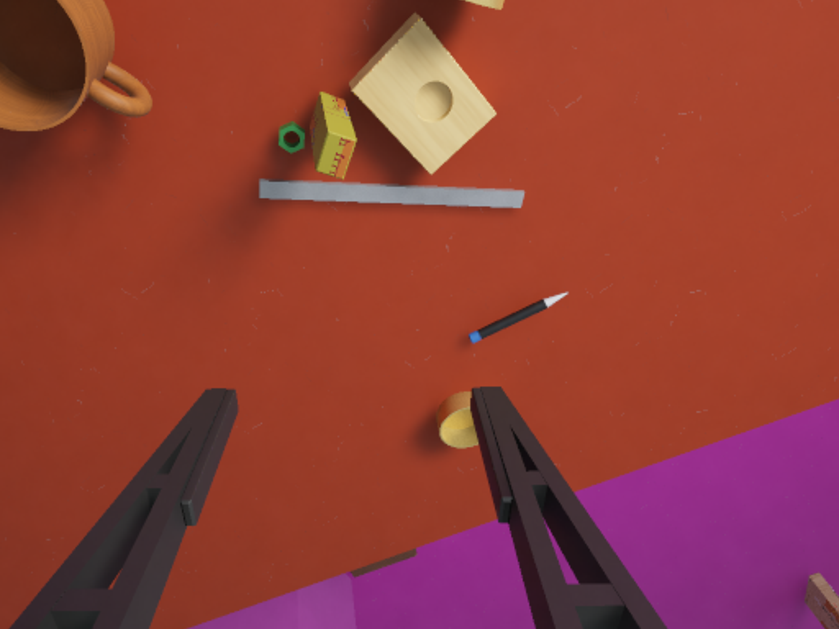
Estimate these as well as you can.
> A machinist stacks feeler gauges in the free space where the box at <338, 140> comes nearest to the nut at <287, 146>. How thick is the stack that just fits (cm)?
0.4 centimeters
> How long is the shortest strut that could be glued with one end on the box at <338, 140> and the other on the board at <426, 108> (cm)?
0.9 centimeters
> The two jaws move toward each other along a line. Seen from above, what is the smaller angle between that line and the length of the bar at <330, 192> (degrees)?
6 degrees
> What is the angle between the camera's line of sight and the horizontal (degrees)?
54 degrees
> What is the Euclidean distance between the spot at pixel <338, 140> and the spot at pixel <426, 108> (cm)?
9.1 centimeters
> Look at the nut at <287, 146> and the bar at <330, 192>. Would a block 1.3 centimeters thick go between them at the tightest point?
Yes
